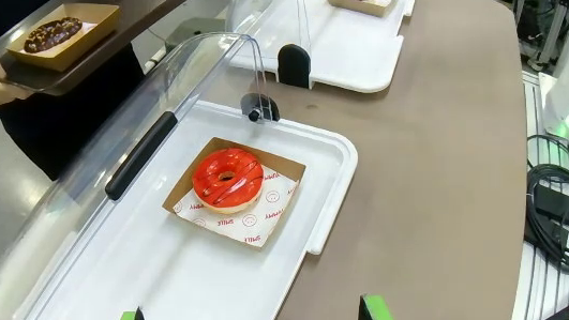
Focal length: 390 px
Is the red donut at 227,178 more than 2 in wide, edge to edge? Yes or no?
Yes.

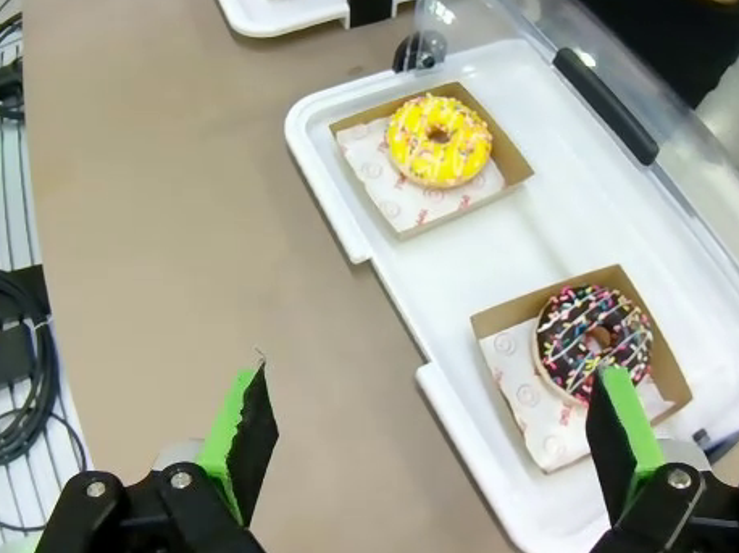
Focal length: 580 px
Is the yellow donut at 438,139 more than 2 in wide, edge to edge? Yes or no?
Yes.

